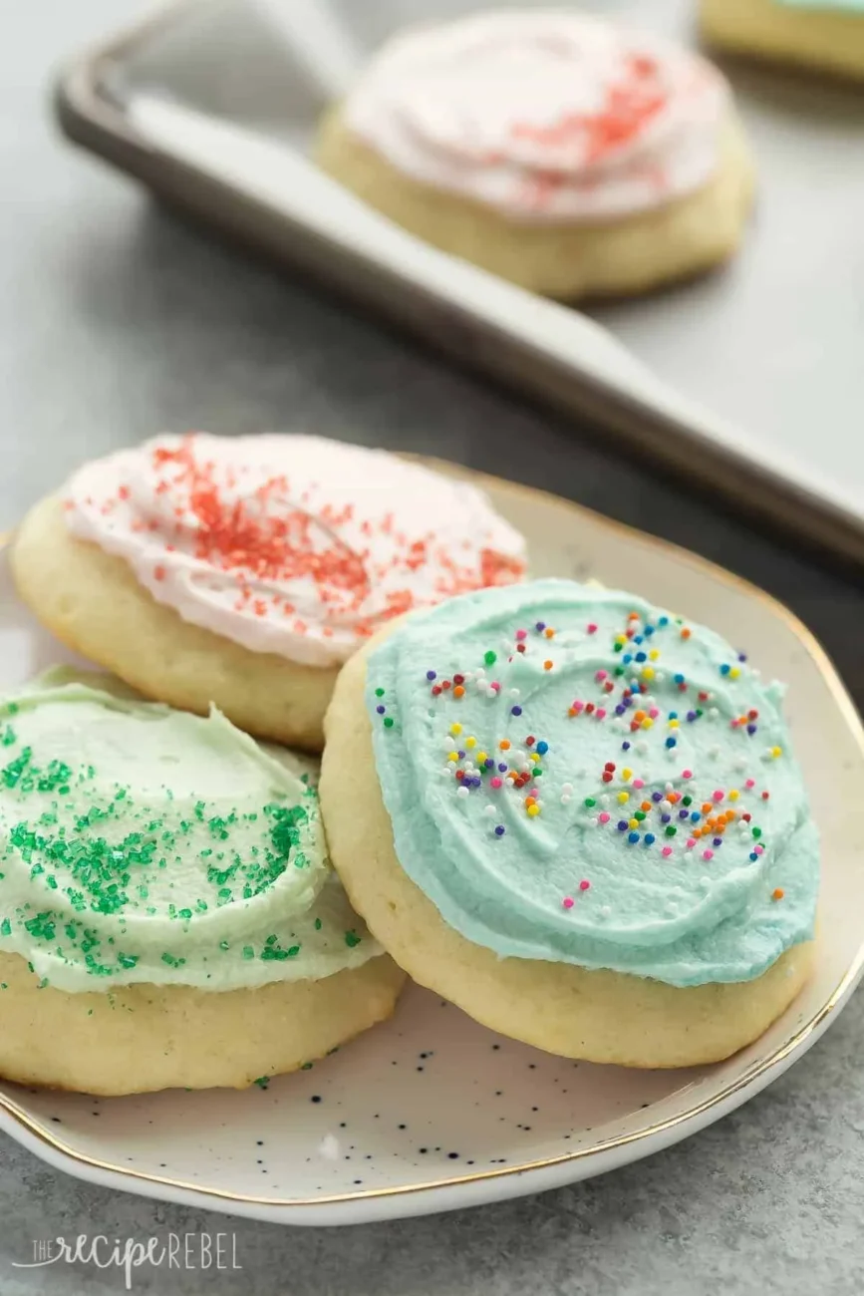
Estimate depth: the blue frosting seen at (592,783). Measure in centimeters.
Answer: Depth: 27.0 centimeters.
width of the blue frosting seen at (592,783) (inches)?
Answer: I'd say 2.4 inches.
